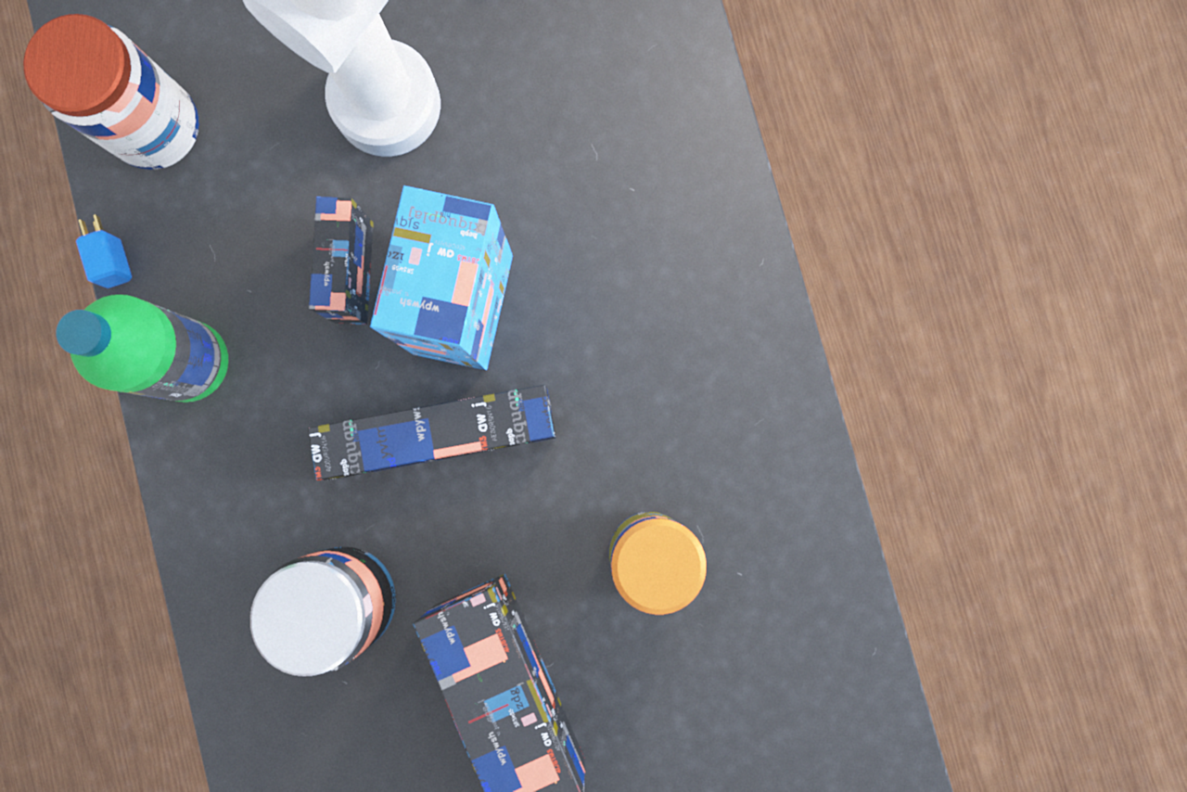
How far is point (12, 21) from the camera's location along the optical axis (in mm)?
1443

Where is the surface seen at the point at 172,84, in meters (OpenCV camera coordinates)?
(-0.339, -0.251, 0.751)

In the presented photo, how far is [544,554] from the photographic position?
76.8 centimetres

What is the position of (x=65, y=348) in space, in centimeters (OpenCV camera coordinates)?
(-34.9, -3.2, 61.5)

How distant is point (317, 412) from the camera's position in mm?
777

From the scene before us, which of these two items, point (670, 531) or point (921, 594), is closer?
point (670, 531)

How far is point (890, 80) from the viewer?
143.6 cm

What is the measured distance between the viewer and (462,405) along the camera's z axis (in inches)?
29.04

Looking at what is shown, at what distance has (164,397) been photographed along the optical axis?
0.731 metres

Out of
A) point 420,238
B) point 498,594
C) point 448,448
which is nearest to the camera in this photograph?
point 420,238

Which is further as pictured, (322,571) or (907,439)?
(907,439)

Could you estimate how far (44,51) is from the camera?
0.670m

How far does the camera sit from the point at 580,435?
2.546ft

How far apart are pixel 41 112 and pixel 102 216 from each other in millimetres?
824

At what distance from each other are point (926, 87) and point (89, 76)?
1190 mm

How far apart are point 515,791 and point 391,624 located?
17.6 cm

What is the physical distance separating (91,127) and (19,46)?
0.971 metres
